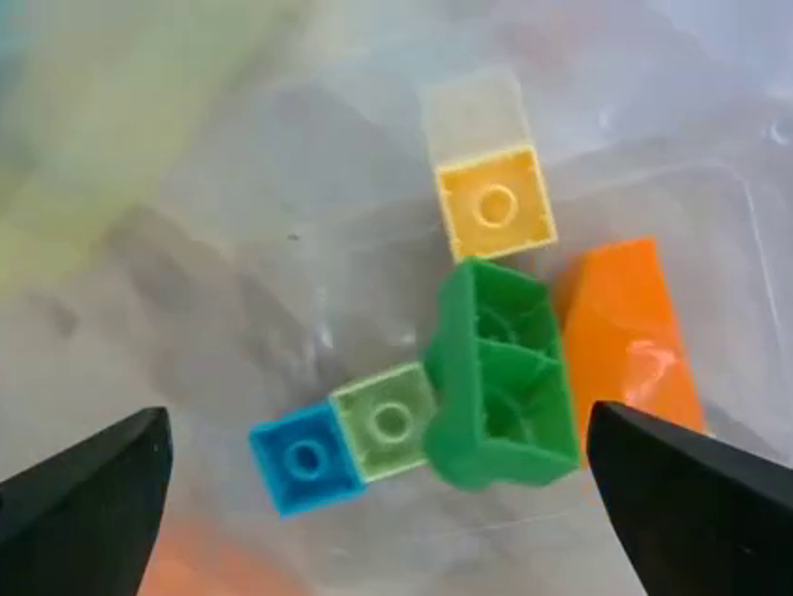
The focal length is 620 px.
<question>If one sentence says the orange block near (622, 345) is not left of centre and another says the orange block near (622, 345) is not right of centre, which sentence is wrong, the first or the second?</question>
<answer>the second</answer>
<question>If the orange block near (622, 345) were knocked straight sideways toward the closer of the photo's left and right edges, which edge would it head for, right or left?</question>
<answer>right</answer>
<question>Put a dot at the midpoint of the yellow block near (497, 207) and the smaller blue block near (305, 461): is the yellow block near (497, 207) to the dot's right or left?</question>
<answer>right</answer>
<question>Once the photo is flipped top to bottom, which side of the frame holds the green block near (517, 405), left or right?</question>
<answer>right</answer>
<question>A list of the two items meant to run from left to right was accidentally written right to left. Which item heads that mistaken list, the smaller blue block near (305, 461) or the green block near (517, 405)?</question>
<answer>the green block</answer>
